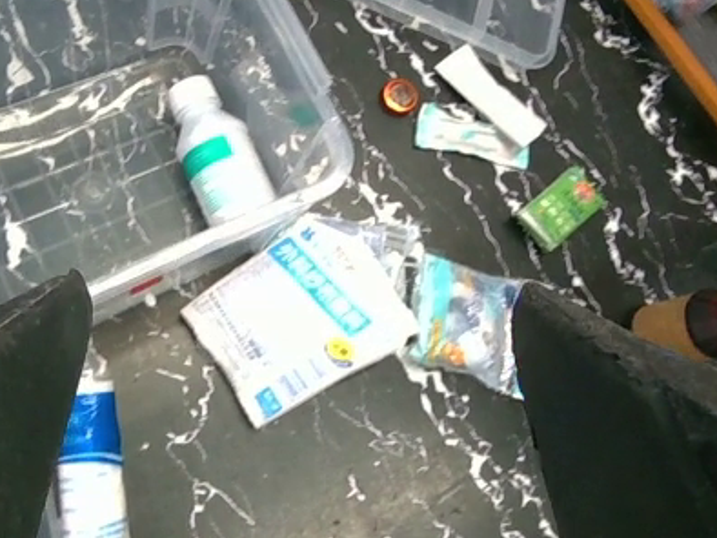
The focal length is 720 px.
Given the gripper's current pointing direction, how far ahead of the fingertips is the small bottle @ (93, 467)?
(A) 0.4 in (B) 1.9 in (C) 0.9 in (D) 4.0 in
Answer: (B) 1.9 in
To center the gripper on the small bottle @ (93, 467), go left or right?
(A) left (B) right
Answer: (A) left
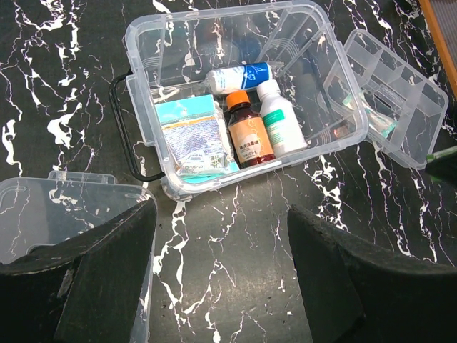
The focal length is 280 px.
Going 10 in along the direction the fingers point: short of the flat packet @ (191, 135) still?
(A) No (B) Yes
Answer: (A) No
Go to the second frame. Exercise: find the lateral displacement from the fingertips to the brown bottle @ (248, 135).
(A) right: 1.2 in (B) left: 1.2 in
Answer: (A) right: 1.2 in
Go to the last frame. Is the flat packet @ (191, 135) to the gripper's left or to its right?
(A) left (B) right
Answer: (A) left
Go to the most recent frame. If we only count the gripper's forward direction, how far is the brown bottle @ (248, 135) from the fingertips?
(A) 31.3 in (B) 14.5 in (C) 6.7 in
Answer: (C) 6.7 in
